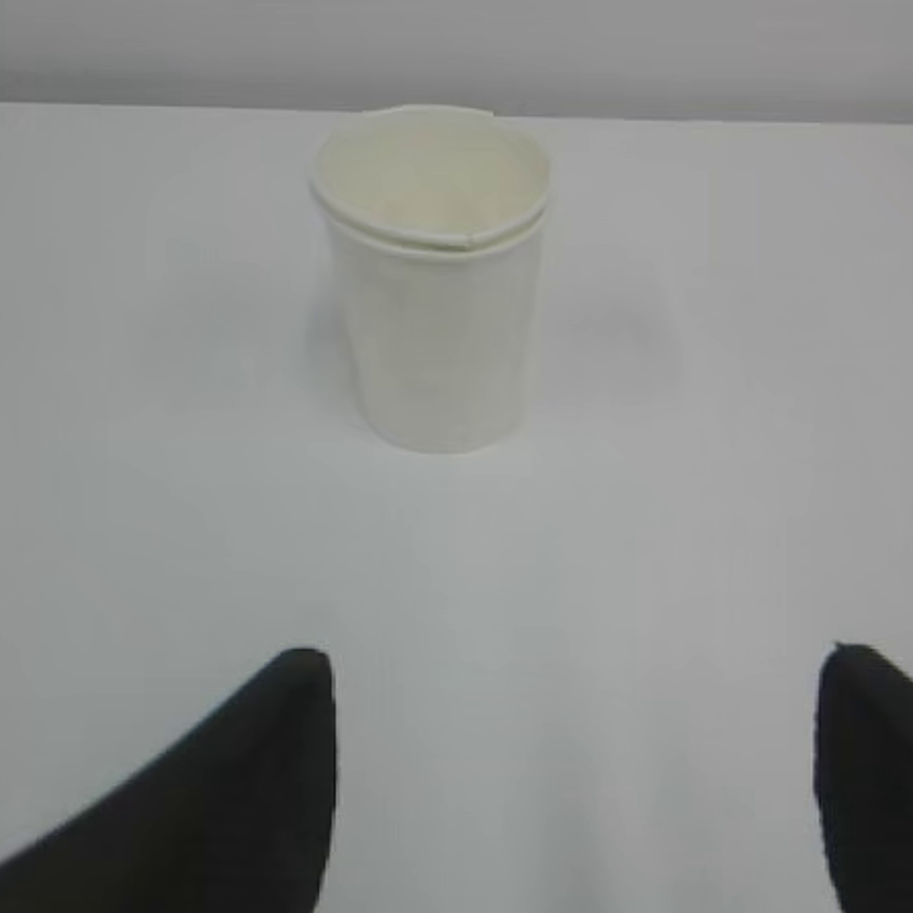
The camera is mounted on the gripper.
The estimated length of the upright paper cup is 10.5 centimeters.
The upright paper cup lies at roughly 26.6 centimeters from the camera.
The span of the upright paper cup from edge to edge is 5.5 centimeters.
